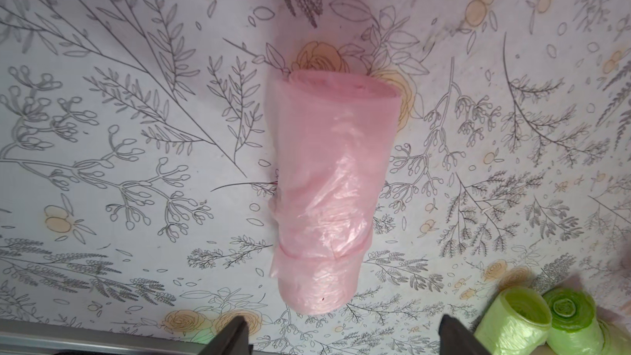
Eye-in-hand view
how far do the fingers have to go forward to get to the outermost pink roll at [333, 113]
Tell me briefly.
4 cm more.

Are my fingertips within 40 cm of the green roll at [513, 330]?
yes

Give the vertical distance between the gripper's pointing direction and the outermost pink roll at [333, 113] in the hand-mounted camera view. Answer in a sentence.
Moving 6 cm up aligns it.

